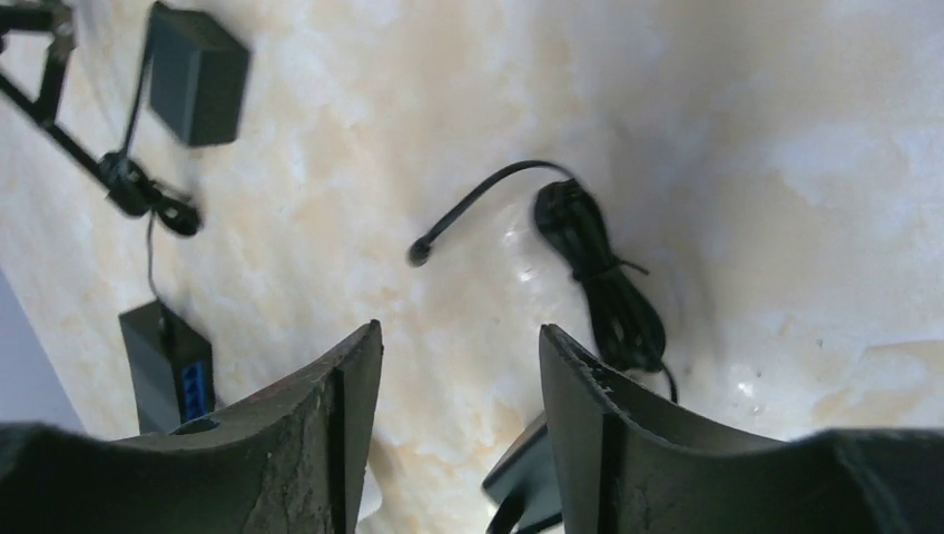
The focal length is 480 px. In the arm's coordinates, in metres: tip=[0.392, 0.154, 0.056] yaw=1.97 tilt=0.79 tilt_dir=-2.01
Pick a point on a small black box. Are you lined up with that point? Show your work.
Small black box: pixel (198, 55)
Spot straight below the gripper: (515, 301)
Offset right in the image ~ -0.132 m
Offset up in the image ~ 0.088 m
Image right, in the arm's axes = (cos(yaw), sin(yaw)) = (cos(1.97), sin(1.97)) = (-0.389, 0.921)
Image up, in the arm's axes = (-sin(yaw), cos(yaw)) = (-0.921, -0.389)
Move = offset right * image right + offset up * image up = -0.132 * (-0.389, 0.921) + 0.088 * (-0.921, -0.389) = (-0.030, -0.156) m
Target = tip + move = (0.392, 0.154) + (-0.030, -0.156) = (0.362, -0.002) m
Length of the move = sqrt((-0.030)**2 + (-0.156)**2) = 0.159 m
Lined up (within 0.02 m)? 0.159 >= 0.02, so no
